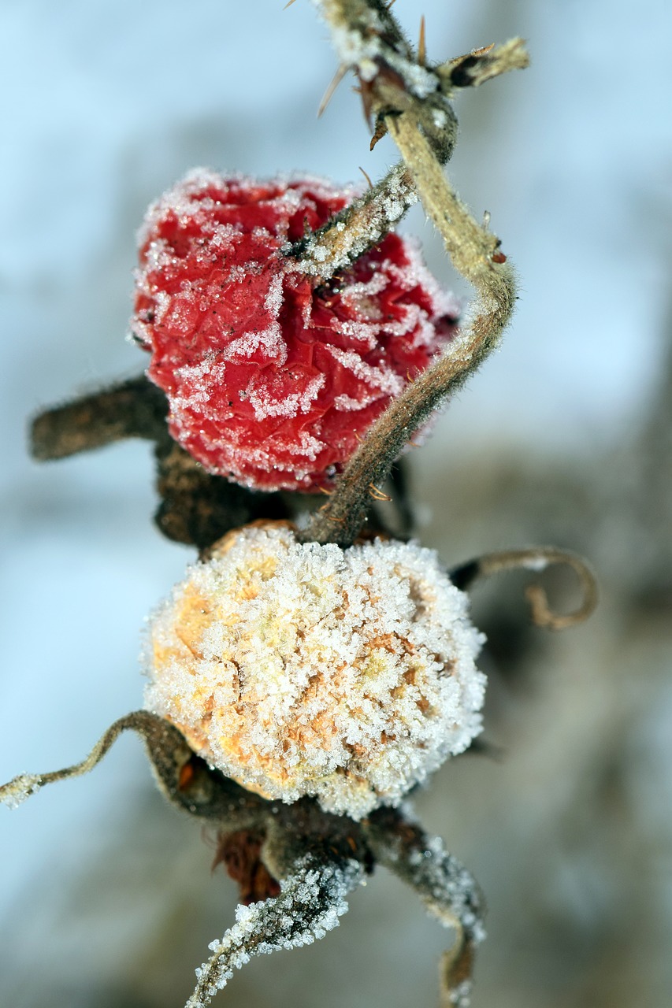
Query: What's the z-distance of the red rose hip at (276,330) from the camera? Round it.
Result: about 7 centimeters
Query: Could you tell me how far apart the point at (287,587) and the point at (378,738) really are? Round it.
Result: about 1 centimeter
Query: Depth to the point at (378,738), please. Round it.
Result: about 6 centimeters
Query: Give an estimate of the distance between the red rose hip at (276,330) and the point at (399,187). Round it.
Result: about 1 centimeter
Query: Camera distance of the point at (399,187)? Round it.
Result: about 6 centimeters
